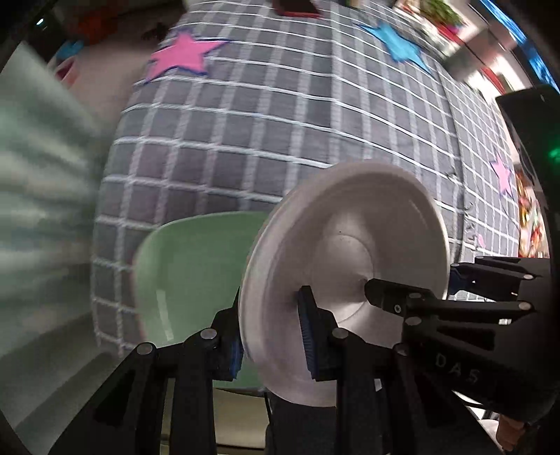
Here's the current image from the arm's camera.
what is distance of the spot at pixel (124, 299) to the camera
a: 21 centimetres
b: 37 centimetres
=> a
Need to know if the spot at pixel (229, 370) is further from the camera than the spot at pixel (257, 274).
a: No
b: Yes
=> a
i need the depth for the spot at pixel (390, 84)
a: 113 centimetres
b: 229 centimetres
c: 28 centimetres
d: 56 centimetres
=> c
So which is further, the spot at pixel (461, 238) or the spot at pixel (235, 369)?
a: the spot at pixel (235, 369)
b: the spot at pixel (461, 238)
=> b
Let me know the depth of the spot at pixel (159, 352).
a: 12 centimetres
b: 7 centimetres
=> b
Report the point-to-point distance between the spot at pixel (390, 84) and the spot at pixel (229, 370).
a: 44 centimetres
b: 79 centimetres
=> a
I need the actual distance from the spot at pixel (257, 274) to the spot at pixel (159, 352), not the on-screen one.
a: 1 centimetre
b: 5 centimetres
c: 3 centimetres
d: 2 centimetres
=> b
